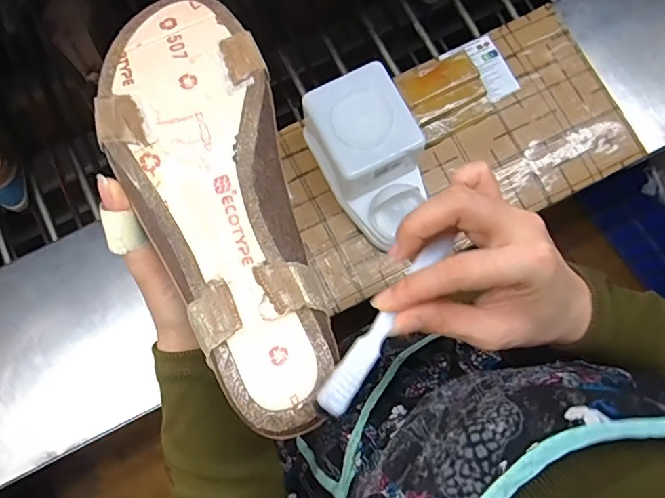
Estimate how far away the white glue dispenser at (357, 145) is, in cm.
56.1
